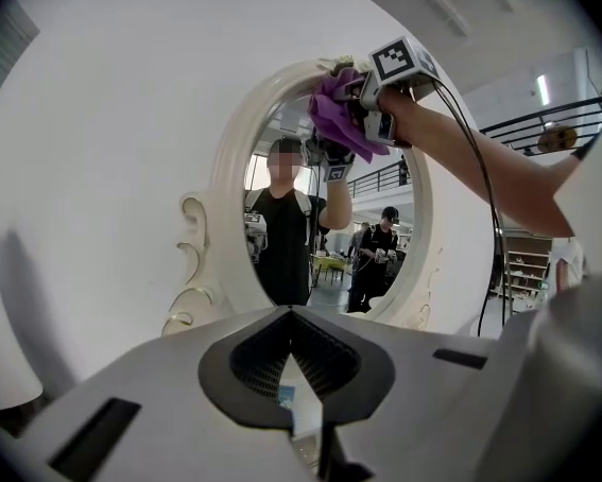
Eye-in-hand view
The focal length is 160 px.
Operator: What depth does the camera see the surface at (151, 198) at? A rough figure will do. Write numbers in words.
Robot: Seventeen centimetres.
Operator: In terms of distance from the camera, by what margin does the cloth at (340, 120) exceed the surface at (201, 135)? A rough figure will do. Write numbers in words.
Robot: Eight centimetres.
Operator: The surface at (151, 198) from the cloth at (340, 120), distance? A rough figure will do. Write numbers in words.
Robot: Thirty-six centimetres.
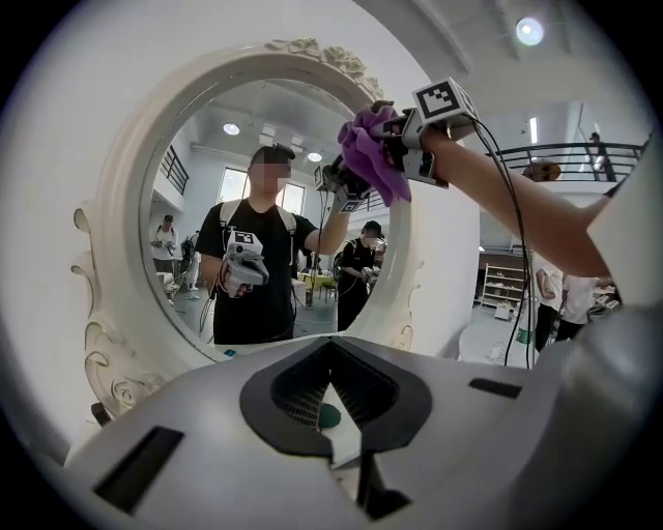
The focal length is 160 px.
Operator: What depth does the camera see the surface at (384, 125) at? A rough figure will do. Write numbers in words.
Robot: Twenty-two centimetres.
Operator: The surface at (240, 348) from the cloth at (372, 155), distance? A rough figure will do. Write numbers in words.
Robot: Seventy-five centimetres.
